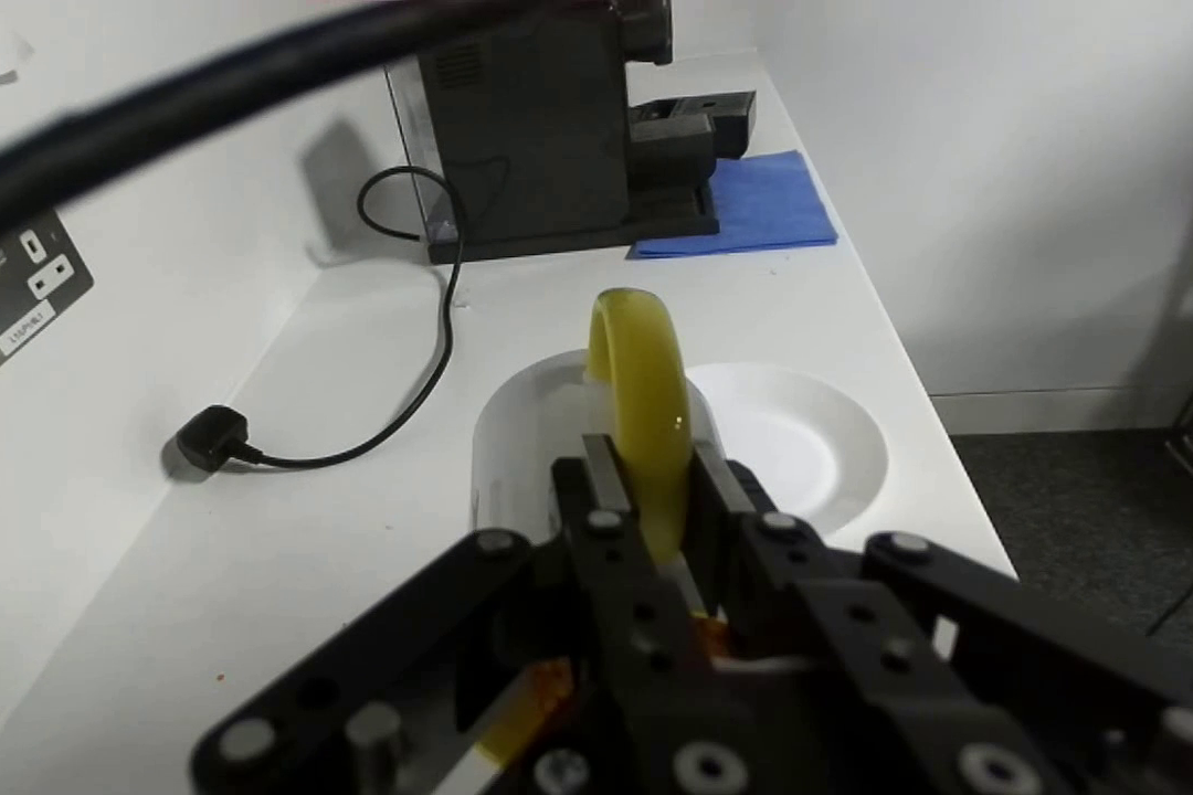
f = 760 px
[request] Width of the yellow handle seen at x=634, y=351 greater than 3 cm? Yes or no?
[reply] no
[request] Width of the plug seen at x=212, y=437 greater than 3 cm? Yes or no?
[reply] yes
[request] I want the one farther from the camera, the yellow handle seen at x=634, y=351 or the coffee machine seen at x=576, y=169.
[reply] the coffee machine
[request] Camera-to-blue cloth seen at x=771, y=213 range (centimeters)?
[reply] around 79.8 cm
